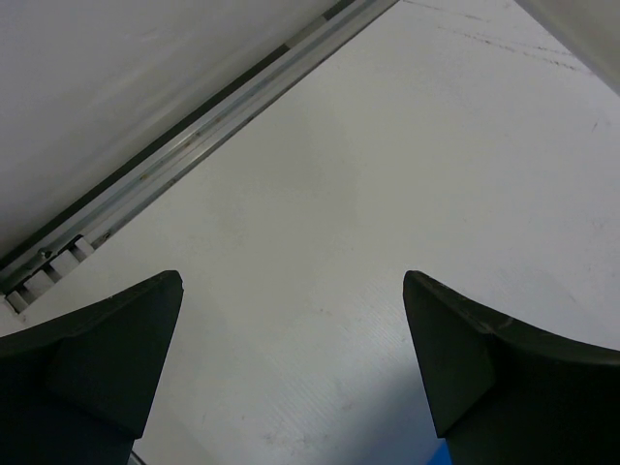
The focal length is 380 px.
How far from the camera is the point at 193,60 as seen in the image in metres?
0.389

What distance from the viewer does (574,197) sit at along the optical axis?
448 mm

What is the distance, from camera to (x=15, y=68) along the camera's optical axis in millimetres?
256

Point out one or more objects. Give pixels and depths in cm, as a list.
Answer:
- metal rail [194, 136]: 41.0 cm

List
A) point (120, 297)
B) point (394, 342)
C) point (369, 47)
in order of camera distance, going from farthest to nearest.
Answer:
point (369, 47) > point (394, 342) > point (120, 297)

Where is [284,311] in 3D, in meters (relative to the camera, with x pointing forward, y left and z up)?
(0.374, 0.028, -0.072)

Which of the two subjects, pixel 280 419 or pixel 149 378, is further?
pixel 280 419

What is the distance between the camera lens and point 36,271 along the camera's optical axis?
36.1cm

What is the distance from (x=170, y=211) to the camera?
37.9 cm

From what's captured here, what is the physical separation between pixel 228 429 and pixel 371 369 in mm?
146

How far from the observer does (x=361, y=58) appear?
1.466 feet

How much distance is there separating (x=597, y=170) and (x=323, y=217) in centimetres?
35.0

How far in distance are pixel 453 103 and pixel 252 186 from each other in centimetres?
26.2

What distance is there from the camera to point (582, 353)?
6.9cm

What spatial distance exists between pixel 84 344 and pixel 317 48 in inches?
17.45

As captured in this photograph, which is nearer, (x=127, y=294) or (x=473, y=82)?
(x=127, y=294)

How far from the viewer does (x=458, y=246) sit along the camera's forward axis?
414 mm

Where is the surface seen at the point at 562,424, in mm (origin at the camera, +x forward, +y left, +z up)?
(61, -41, -30)
